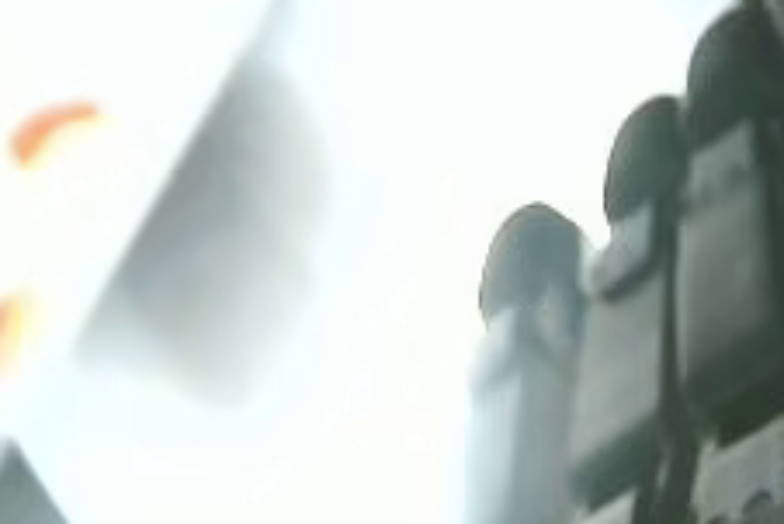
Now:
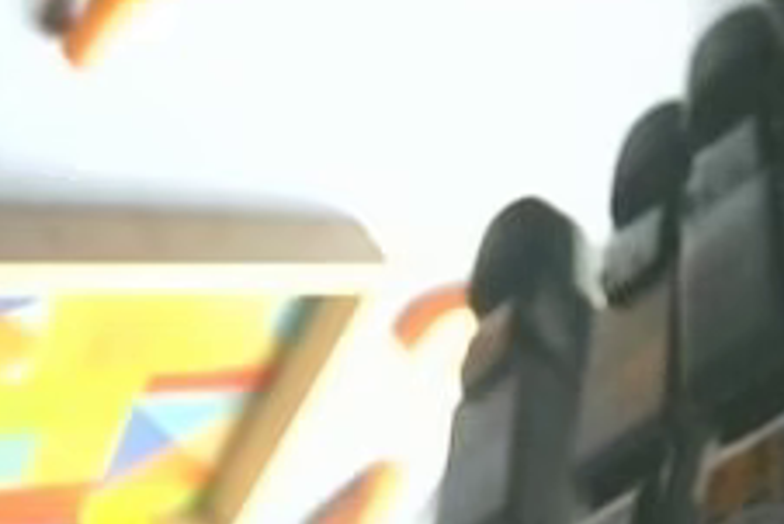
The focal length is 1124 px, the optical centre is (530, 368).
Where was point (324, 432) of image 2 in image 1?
out of view
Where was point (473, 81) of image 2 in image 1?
out of view
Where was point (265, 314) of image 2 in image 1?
out of view
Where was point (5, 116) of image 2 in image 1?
out of view
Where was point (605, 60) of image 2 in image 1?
out of view
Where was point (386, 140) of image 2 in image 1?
out of view
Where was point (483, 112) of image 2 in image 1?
out of view
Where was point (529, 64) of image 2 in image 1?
out of view
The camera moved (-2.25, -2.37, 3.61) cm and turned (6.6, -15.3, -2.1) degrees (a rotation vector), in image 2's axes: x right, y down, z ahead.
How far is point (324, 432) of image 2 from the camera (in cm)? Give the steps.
Same point in image 1: out of view, so can't triangulate
Estimated depth ≈ 49.9 cm
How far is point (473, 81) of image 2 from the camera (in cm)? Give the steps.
Same point in image 1: out of view, so can't triangulate
Estimated depth ≈ 39.8 cm
